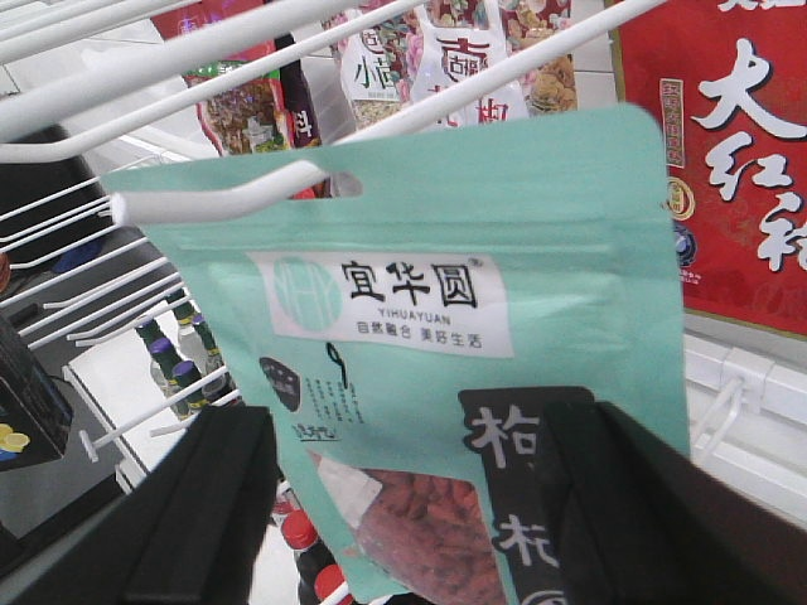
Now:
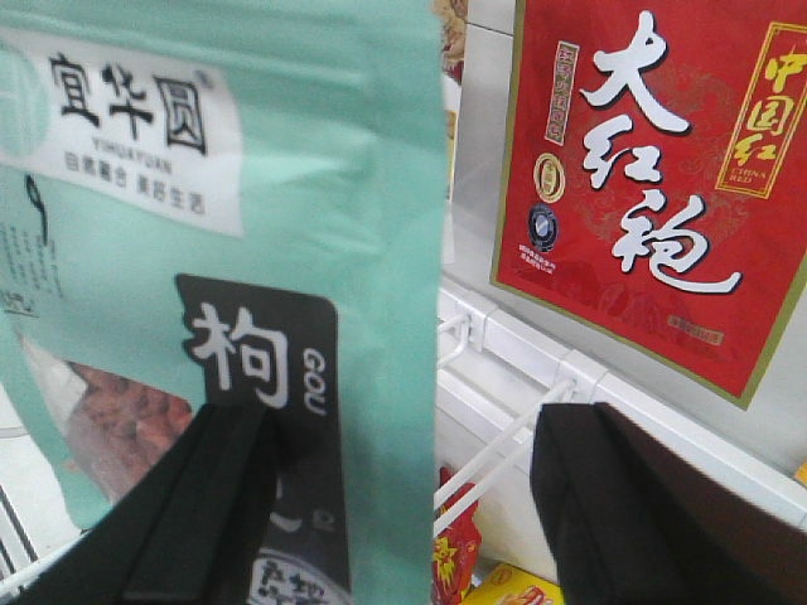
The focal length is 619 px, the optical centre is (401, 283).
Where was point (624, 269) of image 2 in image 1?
[773, 268]
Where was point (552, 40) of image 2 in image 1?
[654, 79]
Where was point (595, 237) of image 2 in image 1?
[737, 244]
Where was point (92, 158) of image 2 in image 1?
[380, 322]
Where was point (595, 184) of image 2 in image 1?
[726, 197]
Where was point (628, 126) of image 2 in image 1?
[748, 141]
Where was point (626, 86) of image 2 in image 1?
[737, 106]
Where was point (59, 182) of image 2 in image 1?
[354, 342]
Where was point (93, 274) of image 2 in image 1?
[383, 399]
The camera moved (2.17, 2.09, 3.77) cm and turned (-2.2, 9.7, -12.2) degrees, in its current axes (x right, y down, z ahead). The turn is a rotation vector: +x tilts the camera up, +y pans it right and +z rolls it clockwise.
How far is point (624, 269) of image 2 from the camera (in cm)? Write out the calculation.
Match in image 1: (773, 268)
Lens distortion: small
Without the rotation = (773, 268) rotated by (2.2, -9.7, 12.2) degrees = (641, 309)
Disparity in y = 309 − 269 = 40 px
Pixels from centre = 309 − 283 = 26 px
Depth = (focal length × move down − pixels from centre × move ahead) ÷ disparity = (619 × 2.09 − 26 × 3.77) ÷ 40 = (1293.71 − 98.02) ÷ 40 = 1195.69 ÷ 40 = 29.9 cm
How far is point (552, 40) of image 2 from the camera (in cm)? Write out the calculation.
Match in image 1: (654, 79)
Lens distortion: small
Without the rotation = (654, 79) rotated by (2.2, -9.7, 12.2) degrees = (579, 110)
Disparity in y = 110 − 40 = 70 px
Pixels from centre = 110 − 283 = -173 px
Depth = (focal length × move down − pixels from centre × move ahead) ÷ disparity = (619 × 2.09 − (-173) × 3.77) ÷ 70 = (1293.71 − (-652.21)) ÷ 70 = 1945.92 ÷ 70 = 27.8 cm
